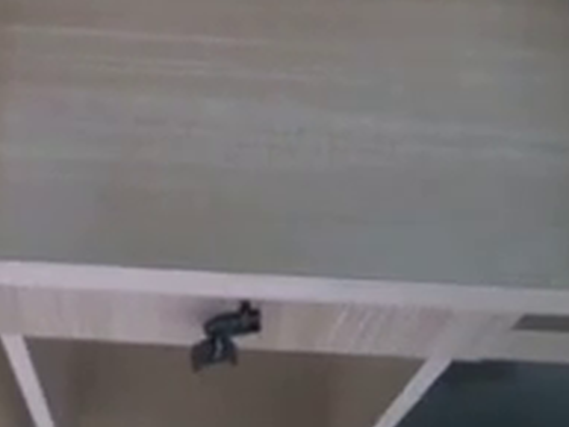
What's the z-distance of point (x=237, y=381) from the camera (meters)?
I'd say 1.014 meters.
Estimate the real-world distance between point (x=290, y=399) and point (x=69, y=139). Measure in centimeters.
Somewhere around 62.4 centimeters.
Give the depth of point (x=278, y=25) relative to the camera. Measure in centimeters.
Roughly 49.4 centimeters.
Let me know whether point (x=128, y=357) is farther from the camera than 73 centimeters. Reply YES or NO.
YES
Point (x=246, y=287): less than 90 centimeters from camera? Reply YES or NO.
YES
